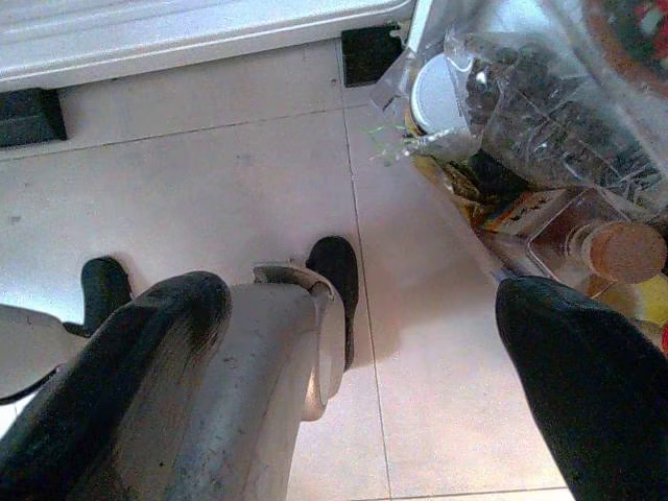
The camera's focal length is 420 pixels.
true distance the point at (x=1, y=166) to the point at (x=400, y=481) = 0.815 m
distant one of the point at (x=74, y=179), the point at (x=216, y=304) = The point at (x=74, y=179)
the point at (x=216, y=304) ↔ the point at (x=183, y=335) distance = 0.019 m
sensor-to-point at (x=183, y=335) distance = 0.078 m
